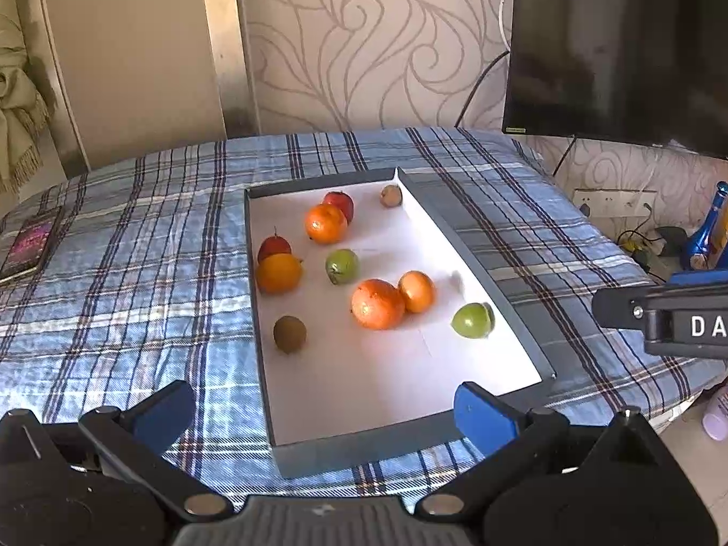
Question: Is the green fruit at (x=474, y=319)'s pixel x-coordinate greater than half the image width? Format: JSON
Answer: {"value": "yes"}

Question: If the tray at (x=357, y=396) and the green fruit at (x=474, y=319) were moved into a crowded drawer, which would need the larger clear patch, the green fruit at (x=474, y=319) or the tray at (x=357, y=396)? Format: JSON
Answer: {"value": "the tray"}

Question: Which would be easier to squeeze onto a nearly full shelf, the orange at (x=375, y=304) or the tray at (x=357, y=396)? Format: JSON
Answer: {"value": "the orange"}

